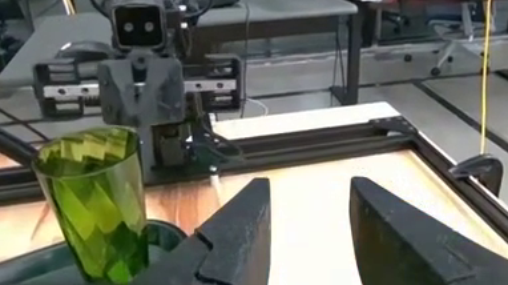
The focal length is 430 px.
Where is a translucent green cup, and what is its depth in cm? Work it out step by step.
Position in the image: (75, 180)
Opposite edges: (55, 211), (144, 202)
Span in the image = √((144 − 55)² + (211 − 202)²) = 89 px
Physical span ≈ 7.5 cm
Distance = focal length × physical span ÷ span in the image = 430 × 7.5 ÷ 89 = 36.2 cm
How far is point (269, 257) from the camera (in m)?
0.093
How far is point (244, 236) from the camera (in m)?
0.071
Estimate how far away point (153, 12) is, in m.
0.391
